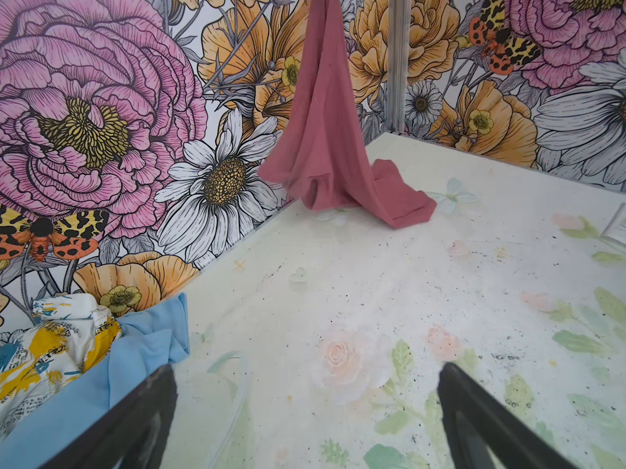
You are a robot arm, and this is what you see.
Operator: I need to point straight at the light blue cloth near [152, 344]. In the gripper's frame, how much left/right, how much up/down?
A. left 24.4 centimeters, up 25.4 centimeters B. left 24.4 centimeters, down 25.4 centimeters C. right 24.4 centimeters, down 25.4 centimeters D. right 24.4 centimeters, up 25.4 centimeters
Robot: B
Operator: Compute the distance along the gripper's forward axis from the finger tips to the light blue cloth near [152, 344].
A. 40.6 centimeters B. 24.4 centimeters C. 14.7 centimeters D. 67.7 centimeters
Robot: B
